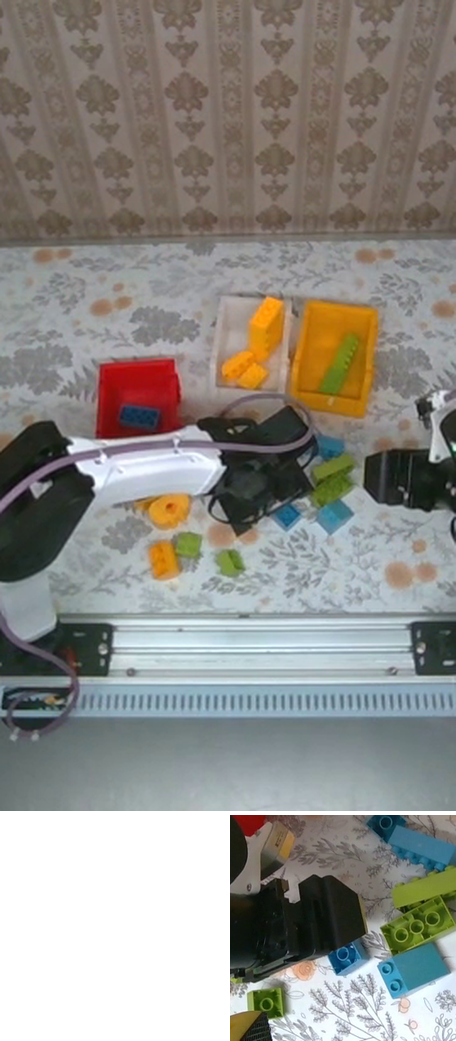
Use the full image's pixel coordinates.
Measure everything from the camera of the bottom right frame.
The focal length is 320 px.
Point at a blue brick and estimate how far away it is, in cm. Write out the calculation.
Pixel: (412, 970)
Edges: (406, 952), (422, 986)
Size in the image = sqrt((422 - 406)^2 + (986 - 952)^2) = 38 px
True size: about 3.2 cm
Distance = focal length * true size / size in the image = 320 * 3.2 / 38 = 26.9 cm
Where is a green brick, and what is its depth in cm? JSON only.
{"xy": [418, 923], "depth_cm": 29.2}
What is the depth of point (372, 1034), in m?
0.304
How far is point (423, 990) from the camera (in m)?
0.293
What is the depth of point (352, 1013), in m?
0.317
